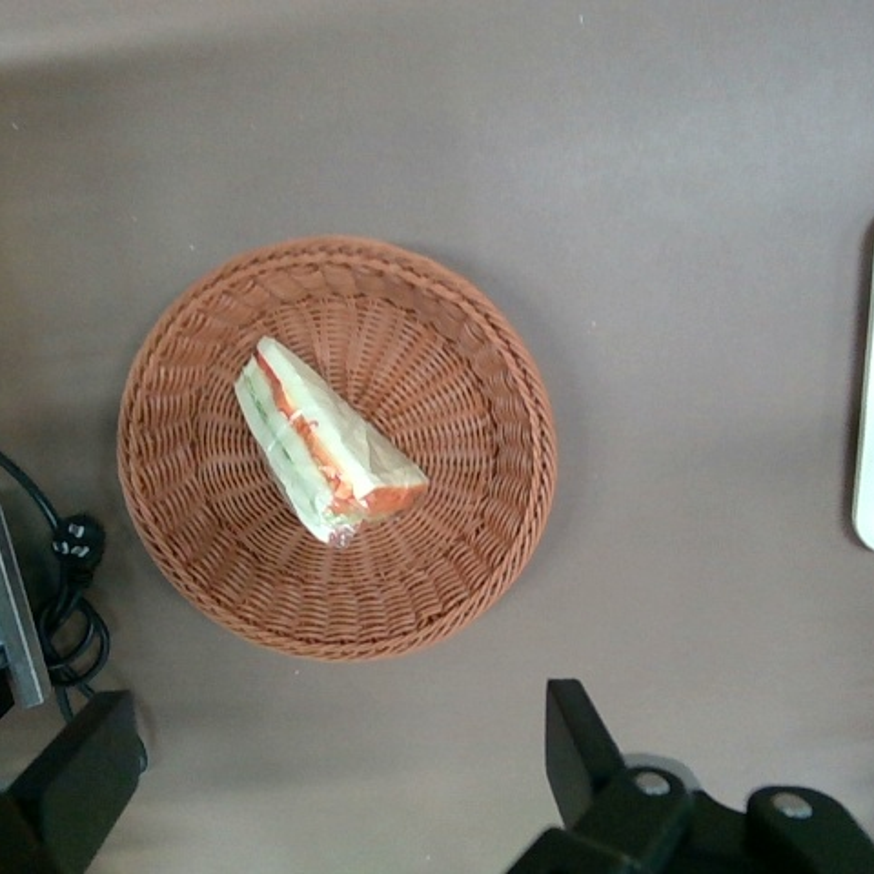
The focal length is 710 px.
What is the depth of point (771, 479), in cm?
53.6
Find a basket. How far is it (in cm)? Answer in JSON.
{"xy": [472, 548], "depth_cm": 51.8}
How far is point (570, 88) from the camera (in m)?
0.469
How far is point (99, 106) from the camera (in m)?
0.468
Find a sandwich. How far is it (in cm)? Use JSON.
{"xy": [323, 447], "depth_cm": 41.9}
